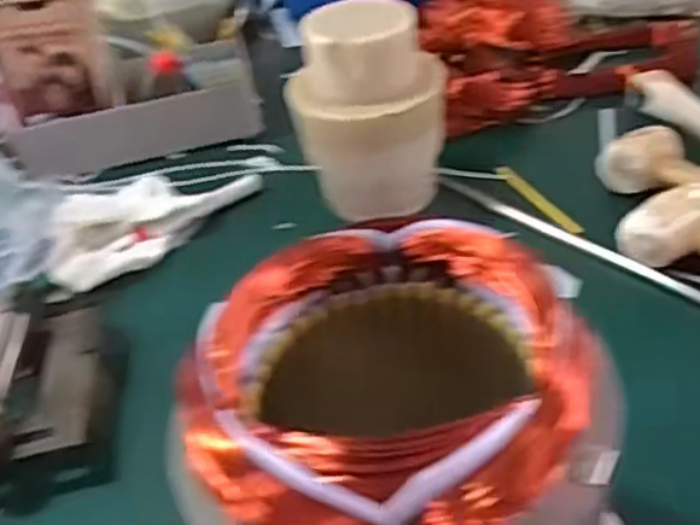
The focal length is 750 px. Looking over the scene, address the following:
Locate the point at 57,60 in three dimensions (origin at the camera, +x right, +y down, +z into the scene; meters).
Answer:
(-0.259, -0.179, 0.696)

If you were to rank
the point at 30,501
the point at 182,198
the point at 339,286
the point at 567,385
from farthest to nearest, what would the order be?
the point at 182,198, the point at 30,501, the point at 339,286, the point at 567,385

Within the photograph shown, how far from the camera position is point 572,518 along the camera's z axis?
0.733 feet

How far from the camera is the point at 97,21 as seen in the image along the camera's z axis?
71.5 centimetres

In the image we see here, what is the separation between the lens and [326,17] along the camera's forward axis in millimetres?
533

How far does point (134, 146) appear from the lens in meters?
0.72

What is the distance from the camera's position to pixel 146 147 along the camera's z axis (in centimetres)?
72.7

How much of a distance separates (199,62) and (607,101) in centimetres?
38.3

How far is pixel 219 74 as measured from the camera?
0.72 m

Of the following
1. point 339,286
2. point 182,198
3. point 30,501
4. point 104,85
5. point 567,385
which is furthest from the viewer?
point 104,85

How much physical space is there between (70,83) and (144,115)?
0.218ft

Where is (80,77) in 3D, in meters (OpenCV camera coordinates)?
(-0.242, -0.166, 0.703)

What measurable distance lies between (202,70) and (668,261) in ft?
1.47

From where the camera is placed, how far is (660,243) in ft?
1.59

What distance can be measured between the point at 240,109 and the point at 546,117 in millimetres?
297

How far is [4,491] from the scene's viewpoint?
44.2 cm

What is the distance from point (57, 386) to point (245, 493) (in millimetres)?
281

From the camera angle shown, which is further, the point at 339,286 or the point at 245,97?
the point at 245,97

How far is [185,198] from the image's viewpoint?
0.63 meters

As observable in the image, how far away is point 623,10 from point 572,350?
2.424 ft

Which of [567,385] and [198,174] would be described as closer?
[567,385]

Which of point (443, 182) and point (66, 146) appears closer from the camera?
point (443, 182)

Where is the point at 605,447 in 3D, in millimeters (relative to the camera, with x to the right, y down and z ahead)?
(83, 60, 236)
